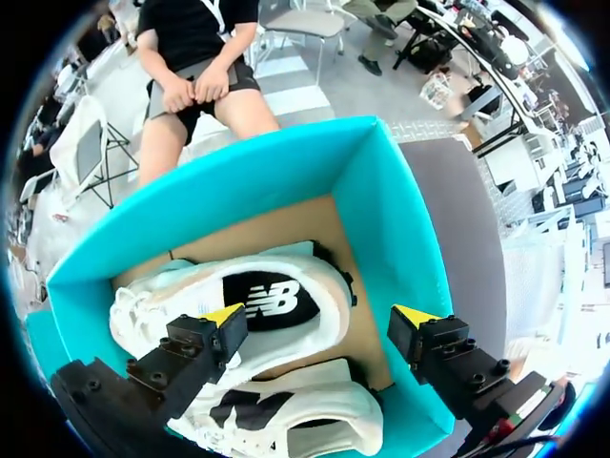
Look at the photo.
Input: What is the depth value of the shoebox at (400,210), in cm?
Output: ~11.4 cm
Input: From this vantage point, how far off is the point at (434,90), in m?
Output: ~1.132 m
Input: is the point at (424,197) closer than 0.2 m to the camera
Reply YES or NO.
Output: NO
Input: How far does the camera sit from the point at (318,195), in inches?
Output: ~8.8 in
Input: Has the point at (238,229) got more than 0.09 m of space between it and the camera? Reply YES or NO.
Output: YES
